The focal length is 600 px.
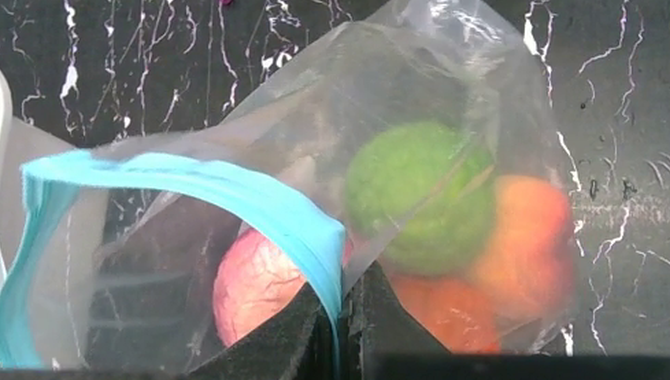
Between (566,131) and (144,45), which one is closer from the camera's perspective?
(566,131)

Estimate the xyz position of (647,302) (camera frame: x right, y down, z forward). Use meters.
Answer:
(0.196, 0.070, 0.357)

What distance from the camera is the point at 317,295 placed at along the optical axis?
0.118m

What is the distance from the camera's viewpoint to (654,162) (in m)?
0.370

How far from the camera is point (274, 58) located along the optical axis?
458mm

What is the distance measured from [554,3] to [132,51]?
1.078 ft

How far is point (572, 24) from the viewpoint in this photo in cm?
40.1

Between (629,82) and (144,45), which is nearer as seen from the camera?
(629,82)

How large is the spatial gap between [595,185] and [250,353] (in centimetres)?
34.4

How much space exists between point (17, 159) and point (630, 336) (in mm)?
386

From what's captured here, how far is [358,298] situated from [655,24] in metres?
0.368

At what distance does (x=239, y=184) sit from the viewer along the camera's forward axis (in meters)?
0.096

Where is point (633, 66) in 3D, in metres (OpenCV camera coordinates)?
(0.200, -0.083, 0.385)

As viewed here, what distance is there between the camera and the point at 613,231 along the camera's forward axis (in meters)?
0.370

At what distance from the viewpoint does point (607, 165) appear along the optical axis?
378mm

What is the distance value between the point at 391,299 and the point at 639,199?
31.5cm

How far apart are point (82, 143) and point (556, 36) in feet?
1.221

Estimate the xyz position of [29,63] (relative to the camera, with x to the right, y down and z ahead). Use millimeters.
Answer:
(-257, -106, 520)

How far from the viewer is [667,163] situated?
0.368 m

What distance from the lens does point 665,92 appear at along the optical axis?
376 mm
